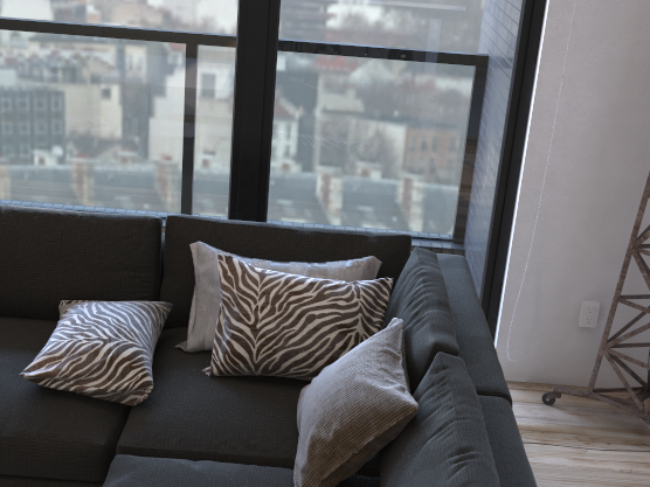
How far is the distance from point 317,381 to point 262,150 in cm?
125

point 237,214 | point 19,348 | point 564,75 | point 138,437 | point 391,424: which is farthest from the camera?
point 237,214

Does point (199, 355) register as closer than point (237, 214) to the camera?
Yes

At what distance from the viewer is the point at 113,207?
3779 millimetres

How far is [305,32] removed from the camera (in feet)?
11.7

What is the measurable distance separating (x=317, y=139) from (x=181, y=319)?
2.82 feet

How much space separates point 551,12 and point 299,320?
1.39 m

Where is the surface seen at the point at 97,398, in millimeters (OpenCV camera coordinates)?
(-620, 424, 2807)

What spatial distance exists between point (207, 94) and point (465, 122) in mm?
912

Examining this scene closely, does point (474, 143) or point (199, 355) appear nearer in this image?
point (199, 355)

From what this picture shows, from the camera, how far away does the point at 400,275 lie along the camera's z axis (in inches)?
123

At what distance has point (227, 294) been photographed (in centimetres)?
295

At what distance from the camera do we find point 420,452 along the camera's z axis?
2231 mm

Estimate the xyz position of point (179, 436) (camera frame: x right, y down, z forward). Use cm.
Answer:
(-38, 50, 267)

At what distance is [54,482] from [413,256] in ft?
3.99

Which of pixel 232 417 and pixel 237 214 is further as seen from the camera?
pixel 237 214

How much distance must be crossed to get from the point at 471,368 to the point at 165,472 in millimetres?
816

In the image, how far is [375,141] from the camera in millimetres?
3687

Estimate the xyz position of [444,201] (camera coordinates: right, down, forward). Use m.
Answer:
(0.43, -0.15, 3.76)

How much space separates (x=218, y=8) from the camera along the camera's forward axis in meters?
3.53

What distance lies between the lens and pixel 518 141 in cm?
365

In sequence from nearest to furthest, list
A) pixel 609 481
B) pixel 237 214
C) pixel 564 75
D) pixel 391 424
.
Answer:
pixel 391 424
pixel 609 481
pixel 564 75
pixel 237 214

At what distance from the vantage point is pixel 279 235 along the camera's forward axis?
3237mm
